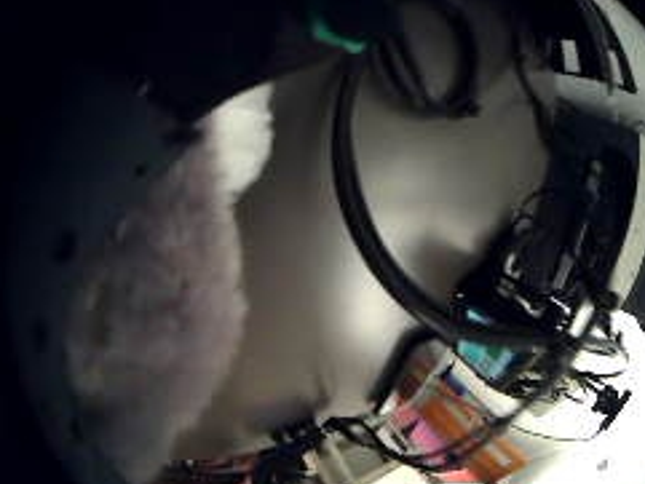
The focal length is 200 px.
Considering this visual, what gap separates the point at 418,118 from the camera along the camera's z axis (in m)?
0.08

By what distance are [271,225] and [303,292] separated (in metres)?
0.04

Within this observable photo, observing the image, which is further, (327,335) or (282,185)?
(327,335)

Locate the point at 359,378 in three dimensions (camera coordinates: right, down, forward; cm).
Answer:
(2.7, 11.5, 14.6)

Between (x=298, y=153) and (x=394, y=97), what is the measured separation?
49 millimetres

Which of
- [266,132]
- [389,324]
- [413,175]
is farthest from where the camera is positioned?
[389,324]

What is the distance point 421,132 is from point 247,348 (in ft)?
0.44

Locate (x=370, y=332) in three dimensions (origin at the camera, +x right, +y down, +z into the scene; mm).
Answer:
(30, 60, 123)

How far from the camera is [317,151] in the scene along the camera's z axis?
2.70 inches

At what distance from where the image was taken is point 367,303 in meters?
0.11

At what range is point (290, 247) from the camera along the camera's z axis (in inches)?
3.13

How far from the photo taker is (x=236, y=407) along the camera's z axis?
111mm

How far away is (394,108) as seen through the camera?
0.238ft

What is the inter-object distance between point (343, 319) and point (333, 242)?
50 millimetres

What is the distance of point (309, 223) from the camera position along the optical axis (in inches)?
3.09

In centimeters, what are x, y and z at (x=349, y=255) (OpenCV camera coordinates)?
(1.2, 0.6, 9.2)

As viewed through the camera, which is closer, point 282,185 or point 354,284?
point 282,185

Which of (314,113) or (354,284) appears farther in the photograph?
(354,284)

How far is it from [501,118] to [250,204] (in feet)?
0.54

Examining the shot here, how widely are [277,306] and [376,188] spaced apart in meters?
0.07

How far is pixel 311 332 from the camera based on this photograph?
104 millimetres

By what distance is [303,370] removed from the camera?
115 millimetres

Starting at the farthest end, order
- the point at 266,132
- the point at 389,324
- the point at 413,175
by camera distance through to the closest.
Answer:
the point at 389,324, the point at 413,175, the point at 266,132
